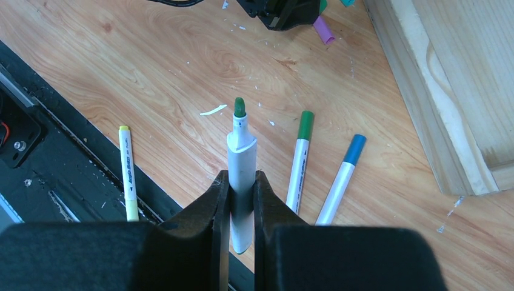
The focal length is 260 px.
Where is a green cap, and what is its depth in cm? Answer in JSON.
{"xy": [307, 115], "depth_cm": 27.1}
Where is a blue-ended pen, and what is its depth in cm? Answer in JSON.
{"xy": [348, 163], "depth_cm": 25.3}
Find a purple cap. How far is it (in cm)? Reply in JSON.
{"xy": [320, 25], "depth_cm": 28.3}
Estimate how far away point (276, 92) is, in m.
0.291
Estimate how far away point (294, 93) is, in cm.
28.7
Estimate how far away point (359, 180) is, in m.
0.258
